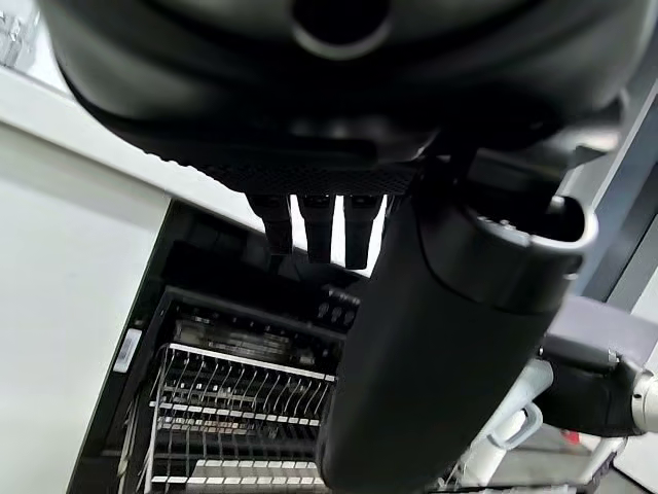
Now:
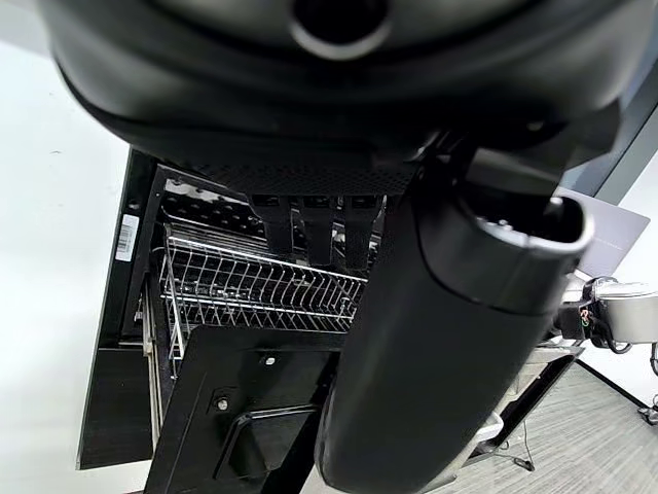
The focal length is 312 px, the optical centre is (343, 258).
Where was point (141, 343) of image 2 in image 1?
[120, 457]
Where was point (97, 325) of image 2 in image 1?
[81, 440]
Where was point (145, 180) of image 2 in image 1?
[153, 298]
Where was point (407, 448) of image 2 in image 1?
on the gripper
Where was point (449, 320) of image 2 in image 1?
on the gripper
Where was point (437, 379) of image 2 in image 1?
on the gripper
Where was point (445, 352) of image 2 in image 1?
on the gripper
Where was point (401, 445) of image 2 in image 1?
on the gripper
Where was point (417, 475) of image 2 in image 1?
on the gripper
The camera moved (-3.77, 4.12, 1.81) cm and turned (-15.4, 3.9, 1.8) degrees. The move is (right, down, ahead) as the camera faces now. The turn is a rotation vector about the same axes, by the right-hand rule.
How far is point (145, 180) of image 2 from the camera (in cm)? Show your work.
Same point in image 1: (153, 298)
Lens distortion: small
Without the rotation = (153, 298) rotated by (15.4, -3.9, -1.8) degrees = (123, 220)
Disparity in y = 220 - 180 = 40 px
Pixels from centre = 220 - 258 = -38 px
Depth = (focal length * move down - pixels from centre * move ahead) / disparity = (312 * 4.12 - (-38) * 1.81) / 40 = (1285.44 - (-68.78)) / 40 = 1354.22 / 40 = 33.9 cm
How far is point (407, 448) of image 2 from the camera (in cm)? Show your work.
Same point in image 1: it moves with the camera, so can't triangulate
Depth by eye: about 7.9 cm
